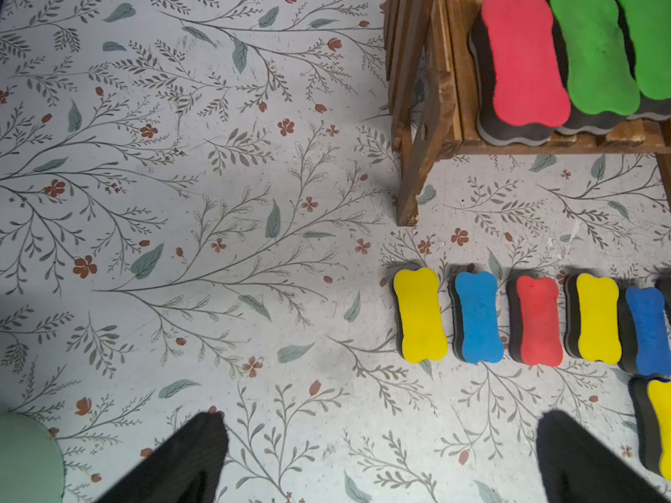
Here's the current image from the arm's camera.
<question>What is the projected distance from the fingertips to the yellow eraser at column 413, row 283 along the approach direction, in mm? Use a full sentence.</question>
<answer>The gripper's remaining advance to be level with the yellow eraser at column 413, row 283 is 172 mm.</answer>
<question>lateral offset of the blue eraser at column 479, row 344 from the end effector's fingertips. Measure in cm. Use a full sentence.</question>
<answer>The left/right gap between the gripper fingers and the blue eraser at column 479, row 344 measures 8.6 cm to the right.</answer>
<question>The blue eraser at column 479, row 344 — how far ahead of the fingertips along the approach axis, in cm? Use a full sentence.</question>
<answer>The blue eraser at column 479, row 344 lies ahead of the gripper tips, along the gripper axis, by 14.5 cm.</answer>
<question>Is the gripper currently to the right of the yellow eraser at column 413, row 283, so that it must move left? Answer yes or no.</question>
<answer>no</answer>
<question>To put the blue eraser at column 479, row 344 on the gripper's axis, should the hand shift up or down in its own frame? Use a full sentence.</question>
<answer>To aim directly at the blue eraser at column 479, row 344, the end effector must shift, in its own frame, down.</answer>
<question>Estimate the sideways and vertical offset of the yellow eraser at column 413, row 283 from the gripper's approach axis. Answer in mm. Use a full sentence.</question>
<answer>The sideways and vertical offset from the gripper's axis to the yellow eraser at column 413, row 283 is 32 mm to the right and 68 mm down.</answer>
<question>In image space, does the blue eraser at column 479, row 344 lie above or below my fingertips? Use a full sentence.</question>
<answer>The blue eraser at column 479, row 344 appears above the fingertips in the camera image.</answer>
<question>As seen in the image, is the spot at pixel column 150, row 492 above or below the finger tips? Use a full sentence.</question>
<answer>The spot at pixel column 150, row 492 appears below the finger tips in the image.</answer>
